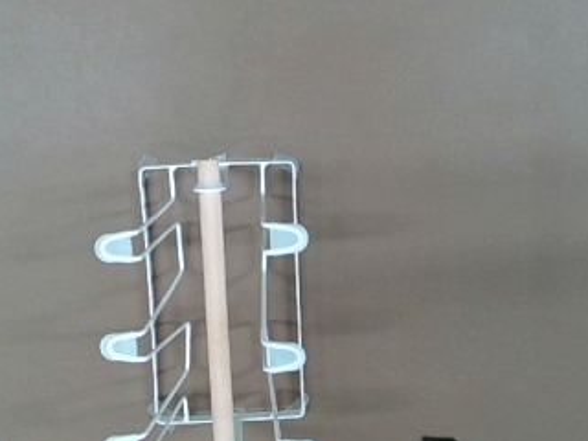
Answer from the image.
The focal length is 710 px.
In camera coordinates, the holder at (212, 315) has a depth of 44 centimetres.
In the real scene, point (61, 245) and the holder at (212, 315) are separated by 23 centimetres, point to point.
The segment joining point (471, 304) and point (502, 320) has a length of 3 centimetres.
